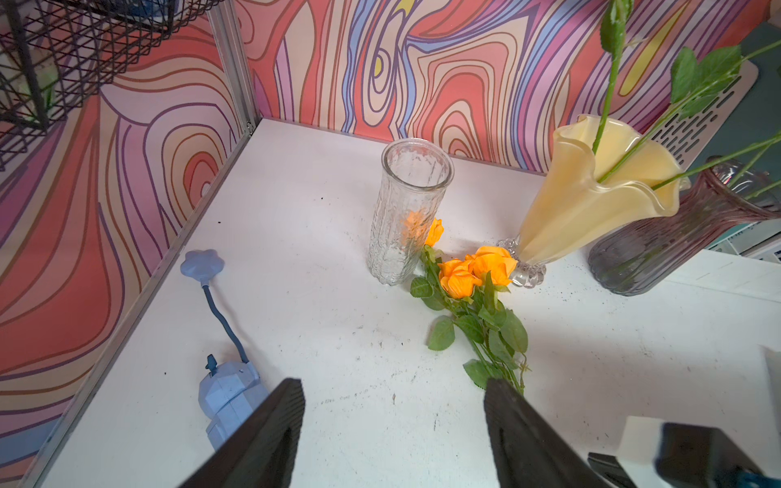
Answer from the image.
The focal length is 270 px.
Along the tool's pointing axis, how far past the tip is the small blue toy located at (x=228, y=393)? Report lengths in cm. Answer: Approx. 11.3 cm
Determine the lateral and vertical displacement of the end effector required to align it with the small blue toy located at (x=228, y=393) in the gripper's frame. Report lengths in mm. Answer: 161 mm to the left, 159 mm down
